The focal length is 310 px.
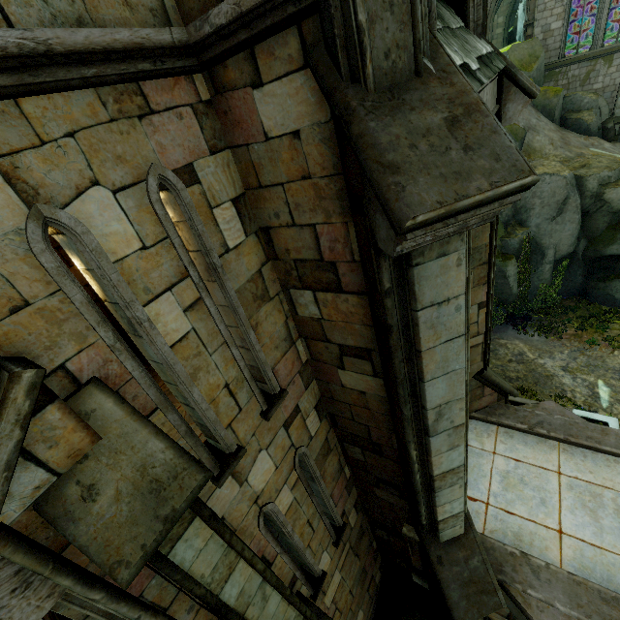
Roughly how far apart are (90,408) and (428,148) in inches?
118

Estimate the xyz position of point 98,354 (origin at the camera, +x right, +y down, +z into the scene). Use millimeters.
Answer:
(-1680, 350, 2461)

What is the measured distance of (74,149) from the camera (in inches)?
86.7

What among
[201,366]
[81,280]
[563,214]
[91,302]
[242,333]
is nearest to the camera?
[91,302]

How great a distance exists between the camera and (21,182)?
1995mm

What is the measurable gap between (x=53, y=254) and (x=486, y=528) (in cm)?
879

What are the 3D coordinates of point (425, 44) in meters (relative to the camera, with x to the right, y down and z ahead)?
(0.81, -1.87, 2.18)

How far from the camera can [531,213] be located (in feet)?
57.1

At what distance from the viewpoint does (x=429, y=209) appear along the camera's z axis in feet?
6.06

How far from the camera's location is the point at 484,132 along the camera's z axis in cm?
200

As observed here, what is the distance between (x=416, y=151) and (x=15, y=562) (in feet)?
11.5

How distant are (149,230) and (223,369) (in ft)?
5.47

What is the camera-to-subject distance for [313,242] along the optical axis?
350 cm

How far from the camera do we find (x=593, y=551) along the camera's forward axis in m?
5.95

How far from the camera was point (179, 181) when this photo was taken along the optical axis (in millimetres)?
2848

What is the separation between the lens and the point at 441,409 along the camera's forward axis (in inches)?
139

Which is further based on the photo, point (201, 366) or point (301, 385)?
point (301, 385)

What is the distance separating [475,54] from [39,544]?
18.4 feet

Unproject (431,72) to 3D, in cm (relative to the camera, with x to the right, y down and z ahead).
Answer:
(85, -166, 217)

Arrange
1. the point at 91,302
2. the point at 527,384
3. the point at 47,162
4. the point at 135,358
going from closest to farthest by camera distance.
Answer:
the point at 47,162
the point at 91,302
the point at 135,358
the point at 527,384

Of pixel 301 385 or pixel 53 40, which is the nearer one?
pixel 53 40

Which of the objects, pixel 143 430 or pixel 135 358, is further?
pixel 135 358

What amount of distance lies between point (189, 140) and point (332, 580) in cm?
845
